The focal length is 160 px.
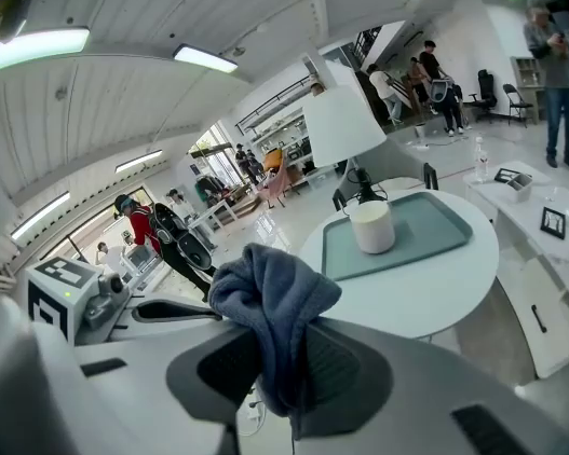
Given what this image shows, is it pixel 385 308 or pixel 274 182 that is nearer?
pixel 385 308

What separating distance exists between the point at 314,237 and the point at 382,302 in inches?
11.75

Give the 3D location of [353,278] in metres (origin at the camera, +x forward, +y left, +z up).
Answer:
(0.311, -0.141, -0.104)

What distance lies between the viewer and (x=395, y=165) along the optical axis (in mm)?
769

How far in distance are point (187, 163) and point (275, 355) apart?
5.330 metres

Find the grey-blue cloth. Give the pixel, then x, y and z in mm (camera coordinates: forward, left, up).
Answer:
(271,301), at (91, 8, -44)

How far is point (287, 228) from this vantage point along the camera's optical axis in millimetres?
2274

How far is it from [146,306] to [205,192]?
4.596 meters

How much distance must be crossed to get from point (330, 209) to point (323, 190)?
794mm

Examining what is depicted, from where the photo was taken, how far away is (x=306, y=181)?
11.072 ft

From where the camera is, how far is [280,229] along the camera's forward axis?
2362 millimetres

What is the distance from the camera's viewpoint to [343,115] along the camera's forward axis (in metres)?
0.325

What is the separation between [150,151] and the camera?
9.346ft

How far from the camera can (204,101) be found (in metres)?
2.617

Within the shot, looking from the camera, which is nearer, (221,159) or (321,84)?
(321,84)

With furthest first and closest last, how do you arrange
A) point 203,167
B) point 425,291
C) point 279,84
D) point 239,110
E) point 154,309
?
1. point 203,167
2. point 239,110
3. point 279,84
4. point 425,291
5. point 154,309

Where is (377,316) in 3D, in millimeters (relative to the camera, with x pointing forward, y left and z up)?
(223, -150, -141)

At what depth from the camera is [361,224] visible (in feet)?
1.009
